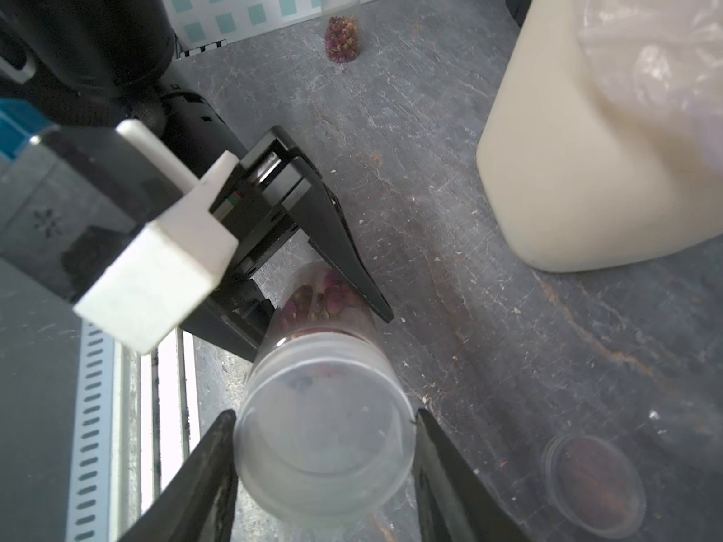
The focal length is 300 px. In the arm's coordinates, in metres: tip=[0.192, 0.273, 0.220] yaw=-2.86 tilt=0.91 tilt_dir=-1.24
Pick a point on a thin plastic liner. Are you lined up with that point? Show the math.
Thin plastic liner: pixel (675, 55)
Going straight down, the gripper lands at: (328, 435)
Gap right in the image ~ 0.140 m
Gap up in the image ~ 0.127 m
Image right, in the arm's axes = (cos(yaw), sin(yaw)) = (cos(-2.86), sin(-2.86)) = (-0.961, -0.278)
Image up, in the arm's axes = (-sin(yaw), cos(yaw)) = (0.278, -0.961)
Move = gap right * image right + gap up * image up = 0.140 * (-0.961, -0.278) + 0.127 * (0.278, -0.961) = (-0.099, -0.161) m
New position = tip + move = (0.192, 0.273) + (-0.099, -0.161) = (0.093, 0.112) m
Length of the move = sqrt((-0.099)**2 + (-0.161)**2) = 0.189 m
Lined up (within 0.02 m)? 0.189 >= 0.02, so no
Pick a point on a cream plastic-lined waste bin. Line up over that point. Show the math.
Cream plastic-lined waste bin: pixel (603, 190)
Going straight down, the gripper lands at: (328, 435)
Gap right in the image ~ 0.182 m
Gap up in the image ~ 0.136 m
Image right, in the arm's axes = (cos(yaw), sin(yaw)) = (cos(-2.86), sin(-2.86)) = (-0.961, -0.278)
Image up, in the arm's axes = (-sin(yaw), cos(yaw)) = (0.278, -0.961)
Move = gap right * image right + gap up * image up = 0.182 * (-0.961, -0.278) + 0.136 * (0.278, -0.961) = (-0.137, -0.181) m
New position = tip + move = (0.192, 0.273) + (-0.137, -0.181) = (0.055, 0.092) m
Length of the move = sqrt((-0.137)**2 + (-0.181)**2) = 0.227 m
Lined up before the move (within 0.02 m)? 0.227 >= 0.02, so no
